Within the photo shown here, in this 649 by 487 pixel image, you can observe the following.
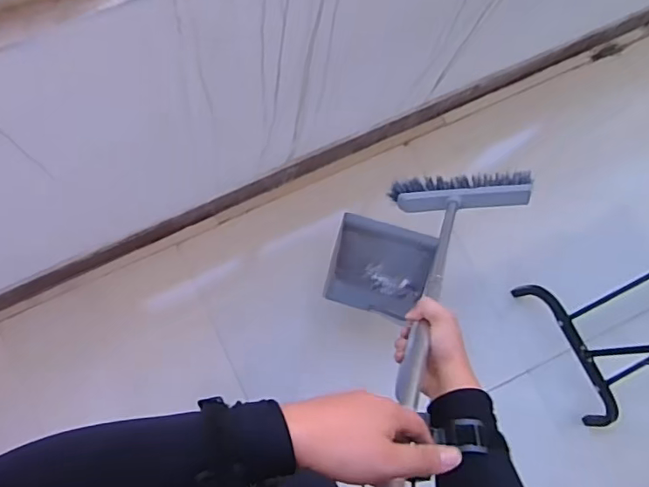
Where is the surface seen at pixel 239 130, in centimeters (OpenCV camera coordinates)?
(-19.2, -24.5, 117.5)

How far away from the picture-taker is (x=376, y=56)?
3.875 ft

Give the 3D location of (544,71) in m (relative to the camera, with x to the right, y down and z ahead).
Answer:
(0.702, -0.548, 1.863)

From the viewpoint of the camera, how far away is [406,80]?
1395 millimetres

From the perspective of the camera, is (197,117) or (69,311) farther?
(69,311)

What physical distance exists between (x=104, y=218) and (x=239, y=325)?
0.564 meters

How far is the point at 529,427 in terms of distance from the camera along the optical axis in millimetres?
1754

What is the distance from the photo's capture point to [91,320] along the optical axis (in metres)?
1.517

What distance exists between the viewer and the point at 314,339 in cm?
173.4

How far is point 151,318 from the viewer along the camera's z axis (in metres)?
1.601

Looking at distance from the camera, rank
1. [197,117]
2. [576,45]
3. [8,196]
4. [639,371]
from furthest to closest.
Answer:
[576,45]
[639,371]
[8,196]
[197,117]

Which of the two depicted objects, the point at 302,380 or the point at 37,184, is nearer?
the point at 37,184

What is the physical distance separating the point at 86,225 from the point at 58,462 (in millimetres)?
1152

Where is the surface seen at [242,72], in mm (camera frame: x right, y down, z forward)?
(-151, -301, 961)

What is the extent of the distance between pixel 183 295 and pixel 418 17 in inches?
39.62

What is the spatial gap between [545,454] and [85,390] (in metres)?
1.524

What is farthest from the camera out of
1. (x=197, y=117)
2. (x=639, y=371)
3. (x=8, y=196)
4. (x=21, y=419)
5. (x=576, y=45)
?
(x=576, y=45)

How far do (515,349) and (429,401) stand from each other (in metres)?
1.201

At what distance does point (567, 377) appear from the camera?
5.233 ft

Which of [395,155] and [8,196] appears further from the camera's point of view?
[395,155]

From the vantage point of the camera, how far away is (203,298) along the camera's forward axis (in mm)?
1649

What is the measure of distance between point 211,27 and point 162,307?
39.99 inches

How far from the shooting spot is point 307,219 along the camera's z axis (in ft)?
5.609
